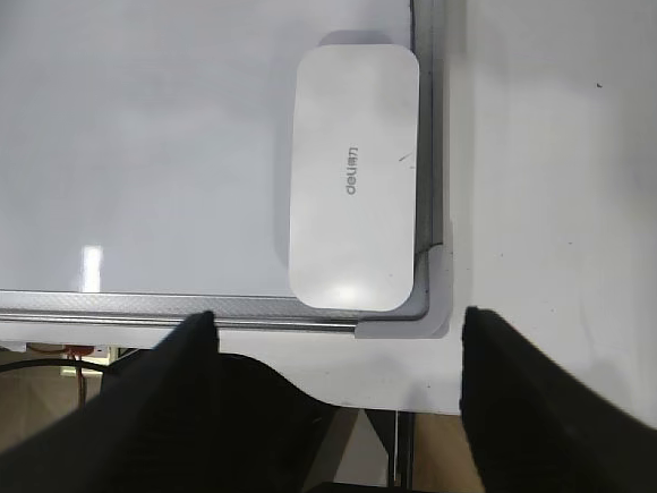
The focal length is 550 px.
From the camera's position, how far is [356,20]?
0.299m

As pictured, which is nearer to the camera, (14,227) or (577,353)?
(577,353)

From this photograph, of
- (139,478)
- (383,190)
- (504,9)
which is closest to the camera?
(139,478)

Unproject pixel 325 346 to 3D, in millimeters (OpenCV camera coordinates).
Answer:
(-1, 55, 306)

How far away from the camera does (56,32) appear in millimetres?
331

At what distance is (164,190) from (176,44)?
8.4 cm

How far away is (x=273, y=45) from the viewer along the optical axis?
0.307 m

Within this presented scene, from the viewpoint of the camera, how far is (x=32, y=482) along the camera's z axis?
0.213 feet

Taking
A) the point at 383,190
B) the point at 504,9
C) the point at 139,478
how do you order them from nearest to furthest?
the point at 139,478 < the point at 383,190 < the point at 504,9

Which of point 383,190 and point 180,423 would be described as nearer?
point 180,423

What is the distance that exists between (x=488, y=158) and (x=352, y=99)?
8.3 cm

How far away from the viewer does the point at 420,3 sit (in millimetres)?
294

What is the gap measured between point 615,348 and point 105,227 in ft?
0.922

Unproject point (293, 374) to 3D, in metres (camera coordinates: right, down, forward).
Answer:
(-0.019, 0.070, 0.309)

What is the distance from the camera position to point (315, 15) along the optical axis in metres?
0.304

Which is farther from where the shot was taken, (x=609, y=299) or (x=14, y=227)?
(x=14, y=227)

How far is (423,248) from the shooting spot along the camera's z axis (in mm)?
282

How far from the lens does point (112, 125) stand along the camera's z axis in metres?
0.322

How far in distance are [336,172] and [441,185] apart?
61mm

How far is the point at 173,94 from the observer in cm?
31.6

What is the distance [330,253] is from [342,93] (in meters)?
0.077

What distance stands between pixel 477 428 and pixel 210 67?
26.3cm

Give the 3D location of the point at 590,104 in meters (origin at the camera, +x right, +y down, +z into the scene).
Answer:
(0.137, -0.074, 0.287)
